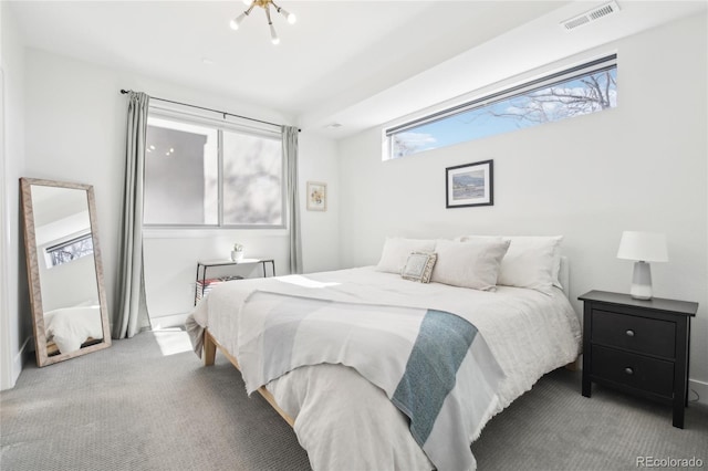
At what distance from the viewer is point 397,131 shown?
4.23m

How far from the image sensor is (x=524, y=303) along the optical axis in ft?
6.79

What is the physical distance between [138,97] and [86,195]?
1091 mm

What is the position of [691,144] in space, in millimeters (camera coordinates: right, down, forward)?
(2101, -567, 2098)

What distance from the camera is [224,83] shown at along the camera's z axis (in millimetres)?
3650

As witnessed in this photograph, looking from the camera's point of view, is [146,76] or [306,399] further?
[146,76]

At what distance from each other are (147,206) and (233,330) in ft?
8.06

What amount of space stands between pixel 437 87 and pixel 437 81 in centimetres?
15

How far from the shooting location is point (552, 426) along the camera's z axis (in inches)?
70.9

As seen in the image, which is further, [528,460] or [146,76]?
[146,76]

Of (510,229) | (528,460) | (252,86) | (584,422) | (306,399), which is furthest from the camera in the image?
(252,86)

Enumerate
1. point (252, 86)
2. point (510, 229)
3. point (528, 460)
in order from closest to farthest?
point (528, 460) → point (510, 229) → point (252, 86)

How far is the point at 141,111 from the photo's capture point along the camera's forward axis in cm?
341

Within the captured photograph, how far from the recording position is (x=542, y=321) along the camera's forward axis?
208 cm

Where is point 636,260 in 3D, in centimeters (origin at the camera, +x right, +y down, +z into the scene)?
(170, 15, 203)

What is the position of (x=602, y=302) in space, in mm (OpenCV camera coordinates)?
(1508, 406, 2049)

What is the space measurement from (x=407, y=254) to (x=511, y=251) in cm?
91

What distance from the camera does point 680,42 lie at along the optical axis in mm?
2141

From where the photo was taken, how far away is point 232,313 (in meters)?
2.07

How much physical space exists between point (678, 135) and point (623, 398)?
1696mm

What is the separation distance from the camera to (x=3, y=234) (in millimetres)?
2209

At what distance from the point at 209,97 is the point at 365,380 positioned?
386cm

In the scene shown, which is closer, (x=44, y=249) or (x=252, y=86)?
(x=44, y=249)
